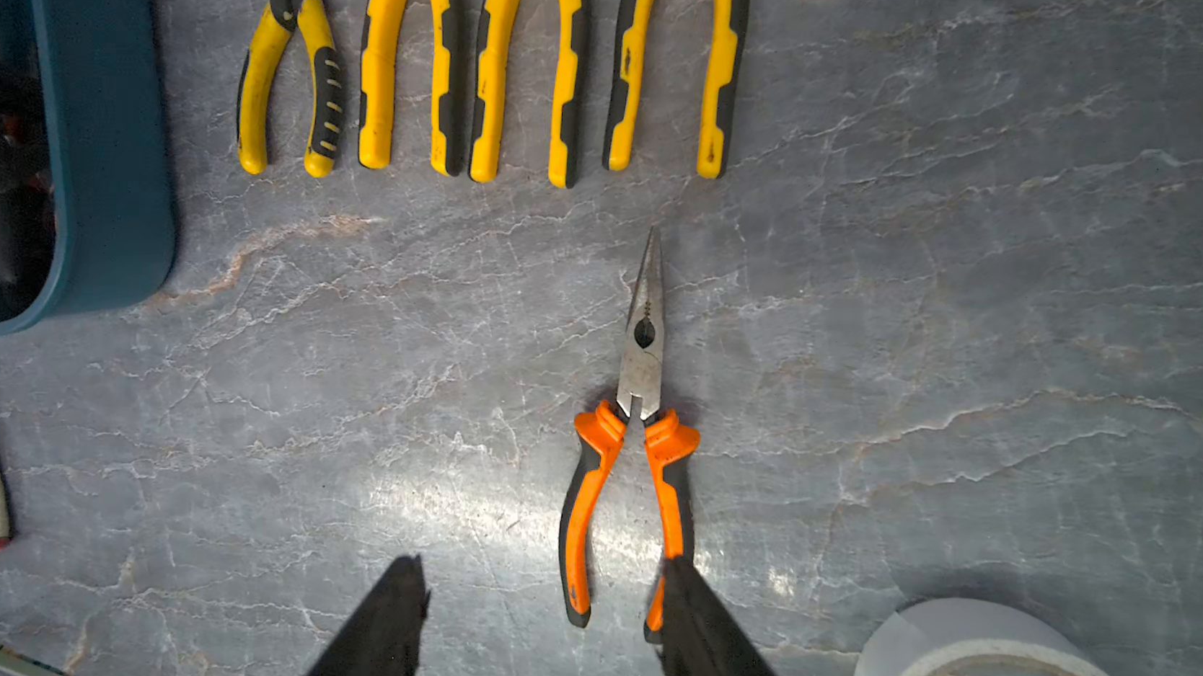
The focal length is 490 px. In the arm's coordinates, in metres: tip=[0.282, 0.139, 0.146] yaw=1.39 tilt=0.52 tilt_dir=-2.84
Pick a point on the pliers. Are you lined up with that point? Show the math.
Pliers: pixel (601, 428)
Going straight down, the gripper lands at: (605, 439)
Offset right in the picture ≈ -0.002 m
Offset up in the picture ≈ 0.005 m
Picture right, in the arm's axes = (cos(yaw), sin(yaw)) = (cos(1.39), sin(1.39)) = (0.180, 0.984)
Picture up, in the arm's axes = (-sin(yaw), cos(yaw)) = (-0.984, 0.180)
Move = offset right · picture right + offset up · picture up = -0.002 · (0.180, 0.984) + 0.005 · (-0.984, 0.180) = (-0.005, -0.001) m
New position = tip + move = (0.282, 0.139) + (-0.005, -0.001) = (0.277, 0.138) m
Length of the move = √((-0.005)² + (-0.001)²) = 0.005 m
Lined up (within 0.02 m)? 0.005 < 0.02, so yes
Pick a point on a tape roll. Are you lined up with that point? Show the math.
Tape roll: pixel (942, 636)
Going straight down, the gripper lands at: (605, 439)
Offset right in the picture ≈ 0.125 m
Offset up in the picture ≈ -0.060 m
Picture right, in the arm's axes = (cos(yaw), sin(yaw)) = (cos(1.39), sin(1.39)) = (0.180, 0.984)
Picture up, in the arm's axes = (-sin(yaw), cos(yaw)) = (-0.984, 0.180)
Move = offset right · picture right + offset up · picture up = 0.125 · (0.180, 0.984) + (-0.060) · (-0.984, 0.180) = (0.082, 0.112) m
New position = tip + move = (0.282, 0.139) + (0.082, 0.112) = (0.364, 0.251) m
Length of the move = √(0.082² + 0.112²) = 0.139 m
Lined up (within 0.02 m)? 0.139 ≥ 0.02, so no
